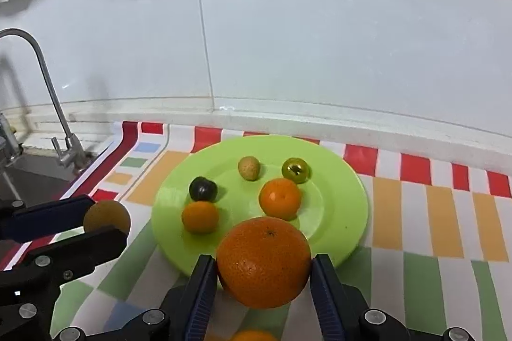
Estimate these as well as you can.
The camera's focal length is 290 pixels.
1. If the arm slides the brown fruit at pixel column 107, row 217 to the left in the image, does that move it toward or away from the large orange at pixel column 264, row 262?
away from
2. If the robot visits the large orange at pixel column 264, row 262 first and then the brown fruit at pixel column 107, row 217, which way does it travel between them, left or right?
left
